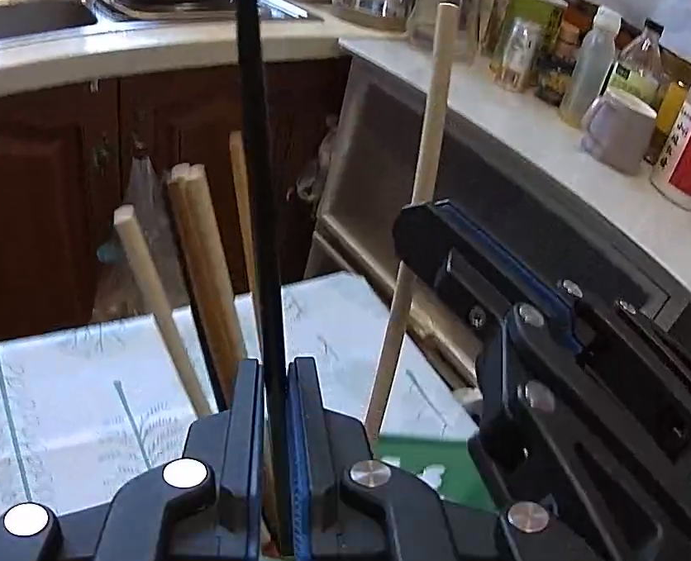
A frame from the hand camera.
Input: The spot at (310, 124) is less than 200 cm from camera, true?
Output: Yes
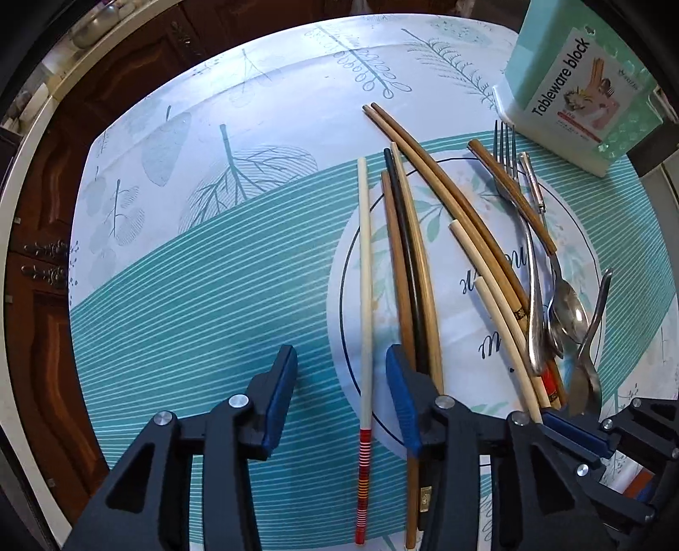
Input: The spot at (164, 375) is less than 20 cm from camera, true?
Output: Yes
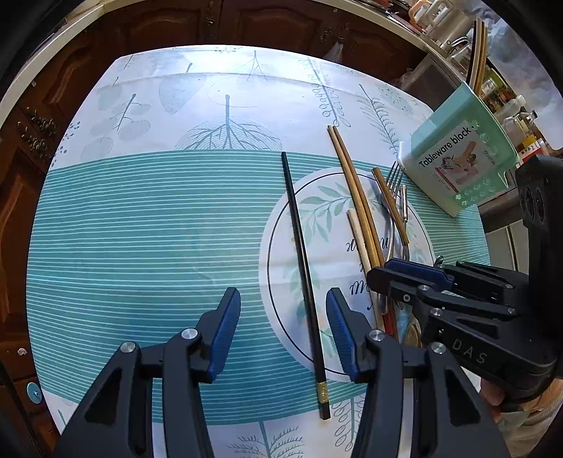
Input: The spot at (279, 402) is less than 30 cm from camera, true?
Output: Yes
